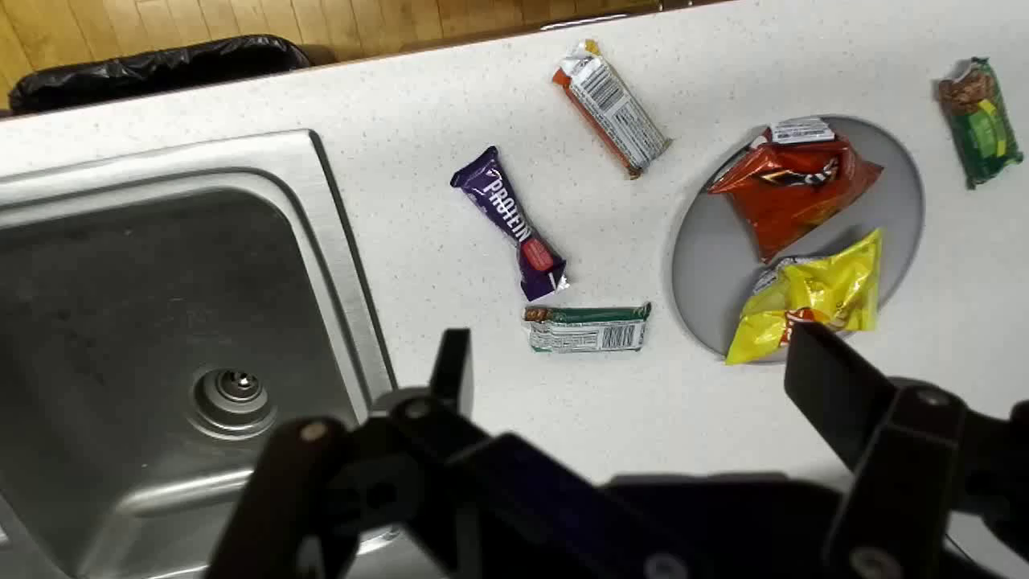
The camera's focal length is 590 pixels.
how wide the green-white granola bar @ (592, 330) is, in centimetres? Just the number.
4.5
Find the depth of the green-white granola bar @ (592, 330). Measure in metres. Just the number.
0.575
